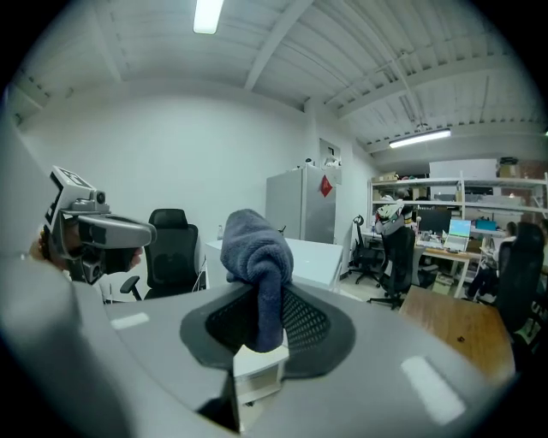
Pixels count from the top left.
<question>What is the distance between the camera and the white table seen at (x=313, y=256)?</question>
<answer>37.9 cm</answer>
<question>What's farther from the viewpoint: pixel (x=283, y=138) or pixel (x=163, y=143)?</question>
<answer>Pixel (x=283, y=138)</answer>
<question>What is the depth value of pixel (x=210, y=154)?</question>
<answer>116.7 cm</answer>
